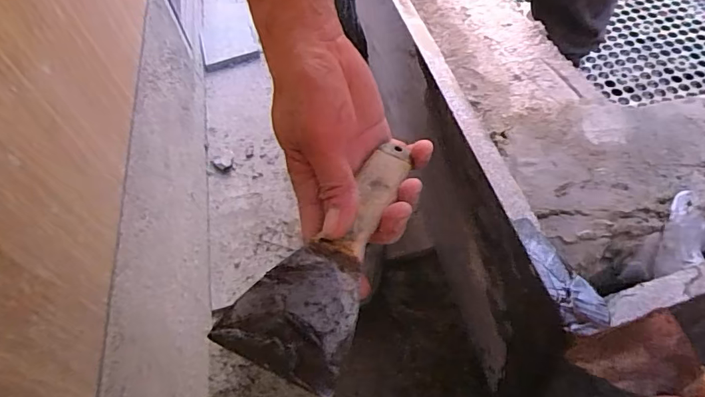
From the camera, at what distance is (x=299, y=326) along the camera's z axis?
0.270 metres

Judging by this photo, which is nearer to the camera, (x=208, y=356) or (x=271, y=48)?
(x=271, y=48)

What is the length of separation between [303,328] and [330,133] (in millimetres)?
113

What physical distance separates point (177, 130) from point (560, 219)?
61.9 cm

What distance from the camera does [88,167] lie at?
470mm

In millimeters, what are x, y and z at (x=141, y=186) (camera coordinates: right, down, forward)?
(-243, -14, 583)

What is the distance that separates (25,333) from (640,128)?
18.88 inches

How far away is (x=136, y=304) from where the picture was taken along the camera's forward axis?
1.641 ft

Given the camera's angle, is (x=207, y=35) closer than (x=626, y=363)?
No

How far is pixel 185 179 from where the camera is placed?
758mm

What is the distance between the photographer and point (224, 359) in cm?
66.5

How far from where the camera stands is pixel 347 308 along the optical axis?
27.8 centimetres

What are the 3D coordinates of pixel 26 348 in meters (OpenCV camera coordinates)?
(-0.207, 0.096, 0.332)

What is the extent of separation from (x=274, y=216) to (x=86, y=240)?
15.01 inches

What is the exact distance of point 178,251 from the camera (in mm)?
652

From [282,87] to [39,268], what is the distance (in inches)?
8.83

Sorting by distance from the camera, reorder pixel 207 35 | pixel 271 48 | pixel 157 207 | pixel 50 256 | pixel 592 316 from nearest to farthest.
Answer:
pixel 592 316, pixel 271 48, pixel 50 256, pixel 157 207, pixel 207 35

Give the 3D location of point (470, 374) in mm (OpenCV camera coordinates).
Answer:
(153, 223, 594)

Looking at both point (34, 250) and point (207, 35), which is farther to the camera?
point (207, 35)

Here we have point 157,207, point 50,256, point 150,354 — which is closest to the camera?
point 50,256

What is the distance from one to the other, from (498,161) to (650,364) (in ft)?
0.543

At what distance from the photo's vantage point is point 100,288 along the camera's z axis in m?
0.432

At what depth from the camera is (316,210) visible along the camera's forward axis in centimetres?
31.1
